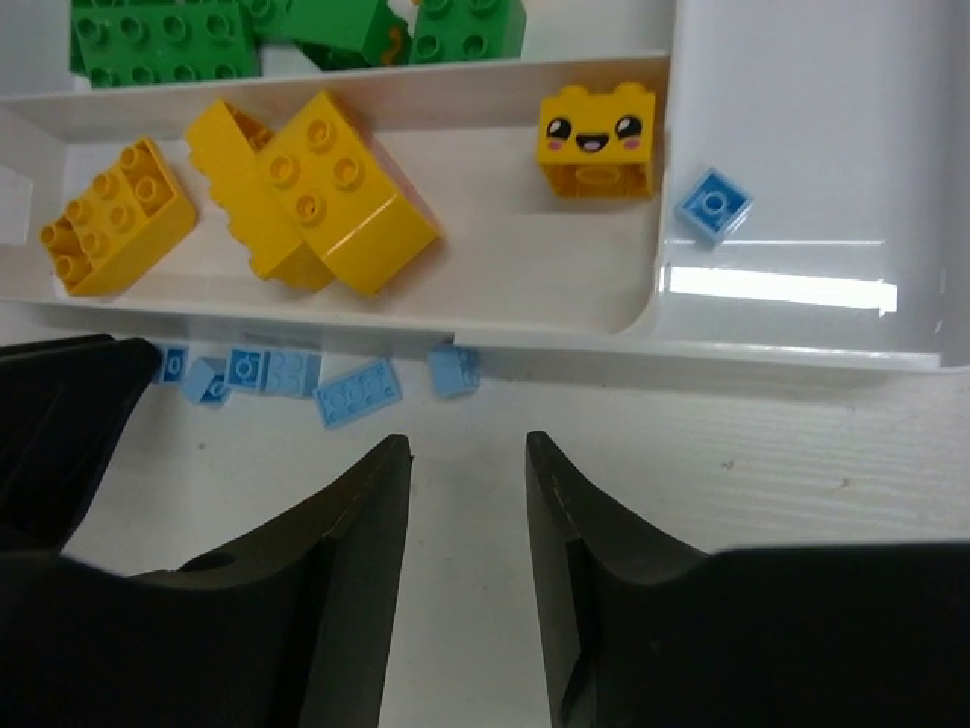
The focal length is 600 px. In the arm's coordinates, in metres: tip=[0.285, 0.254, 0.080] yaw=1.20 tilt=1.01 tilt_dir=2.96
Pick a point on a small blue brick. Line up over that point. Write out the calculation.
Small blue brick: at (366, 390)
Where the gripper would land: (521, 442)
Gap right in the image ~ -0.057 m
Gap up in the image ~ 0.019 m
Image right, in the arm's axes = (cos(yaw), sin(yaw)) = (cos(1.20), sin(1.20)) = (0.362, 0.932)
Image up, in the arm's axes = (-sin(yaw), cos(yaw)) = (-0.932, 0.362)
Move = gap right * image right + gap up * image up = -0.057 * (0.362, 0.932) + 0.019 * (-0.932, 0.362) = (-0.038, -0.046) m
New position = tip + move = (0.285, 0.254) + (-0.038, -0.046) = (0.247, 0.208) m
Distance to move = sqrt((-0.038)**2 + (-0.046)**2) = 0.060 m
Lined up already (within 0.02 m)? 0.060 >= 0.02, so no
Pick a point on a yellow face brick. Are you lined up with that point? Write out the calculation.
Yellow face brick: at (594, 144)
Where the gripper would land: (521, 442)
Gap right in the image ~ 0.032 m
Gap up in the image ~ 0.080 m
Image right, in the arm's axes = (cos(yaw), sin(yaw)) = (cos(1.20), sin(1.20)) = (0.362, 0.932)
Image up, in the arm's axes = (-sin(yaw), cos(yaw)) = (-0.932, 0.362)
Move = gap right * image right + gap up * image up = 0.032 * (0.362, 0.932) + 0.080 * (-0.932, 0.362) = (-0.063, 0.059) m
New position = tip + move = (0.285, 0.254) + (-0.063, 0.059) = (0.222, 0.313) m
Distance to move = sqrt((-0.063)**2 + 0.059**2) = 0.086 m
Lined up (within 0.02 m)? 0.086 >= 0.02, so no
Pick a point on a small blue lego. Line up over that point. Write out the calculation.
Small blue lego: at (716, 208)
Where the gripper would land: (521, 442)
Gap right in the image ~ 0.064 m
Gap up in the image ~ 0.069 m
Image right, in the arm's axes = (cos(yaw), sin(yaw)) = (cos(1.20), sin(1.20)) = (0.362, 0.932)
Image up, in the arm's axes = (-sin(yaw), cos(yaw)) = (-0.932, 0.362)
Move = gap right * image right + gap up * image up = 0.064 * (0.362, 0.932) + 0.069 * (-0.932, 0.362) = (-0.041, 0.085) m
New position = tip + move = (0.285, 0.254) + (-0.041, 0.085) = (0.244, 0.339) m
Distance to move = sqrt((-0.041)**2 + 0.085**2) = 0.094 m
Lined up already (within 0.02 m)? 0.094 >= 0.02, so no
